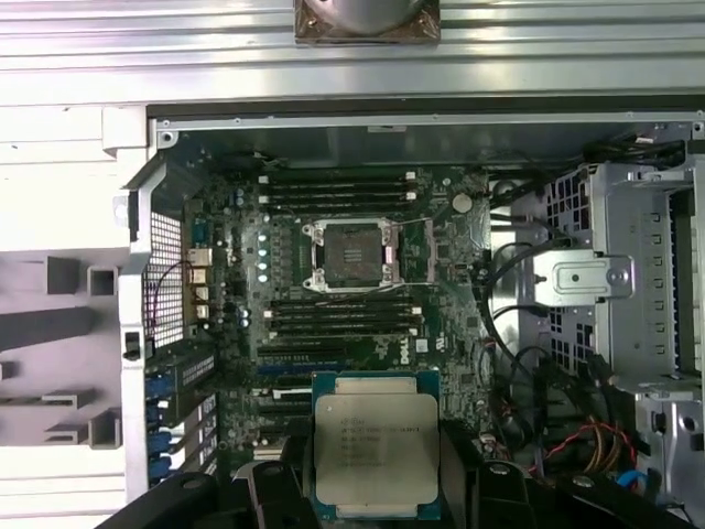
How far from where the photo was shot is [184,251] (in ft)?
1.372

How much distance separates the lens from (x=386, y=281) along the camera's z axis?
446 millimetres

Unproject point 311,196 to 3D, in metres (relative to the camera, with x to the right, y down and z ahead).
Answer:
(-0.043, -0.076, 0.451)

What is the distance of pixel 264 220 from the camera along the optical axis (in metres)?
0.448

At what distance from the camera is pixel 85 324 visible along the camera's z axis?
45.7cm

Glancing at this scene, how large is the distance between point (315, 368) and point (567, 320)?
0.832 feet

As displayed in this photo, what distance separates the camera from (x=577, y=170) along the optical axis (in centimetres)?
39.6

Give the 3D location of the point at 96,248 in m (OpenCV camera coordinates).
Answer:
(-0.276, -0.023, 0.467)

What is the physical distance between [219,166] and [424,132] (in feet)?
0.681

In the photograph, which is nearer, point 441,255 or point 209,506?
point 209,506

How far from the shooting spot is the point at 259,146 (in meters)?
0.372

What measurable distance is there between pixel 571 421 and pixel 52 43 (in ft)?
2.141

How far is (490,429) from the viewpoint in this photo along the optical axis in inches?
17.70

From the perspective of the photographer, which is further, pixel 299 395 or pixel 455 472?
pixel 299 395

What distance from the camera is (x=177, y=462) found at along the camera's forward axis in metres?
0.344

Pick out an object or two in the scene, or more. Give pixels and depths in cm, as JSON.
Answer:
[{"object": "motherboard", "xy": [446, 320], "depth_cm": 45.2}]

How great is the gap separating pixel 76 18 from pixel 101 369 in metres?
0.386

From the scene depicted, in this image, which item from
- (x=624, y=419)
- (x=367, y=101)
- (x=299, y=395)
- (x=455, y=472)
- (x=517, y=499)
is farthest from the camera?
(x=299, y=395)
